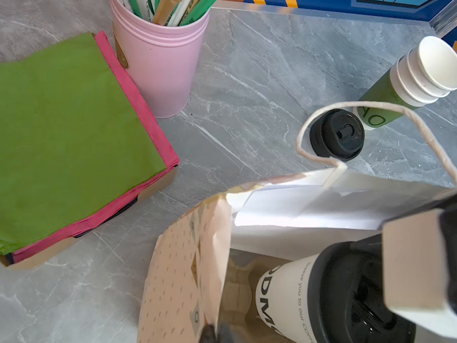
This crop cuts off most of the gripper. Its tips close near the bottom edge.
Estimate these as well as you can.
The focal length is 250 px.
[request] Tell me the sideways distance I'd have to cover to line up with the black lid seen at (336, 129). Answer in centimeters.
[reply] Right by 21.0 cm.
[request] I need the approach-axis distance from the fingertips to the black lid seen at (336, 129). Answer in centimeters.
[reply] 36.5 cm.
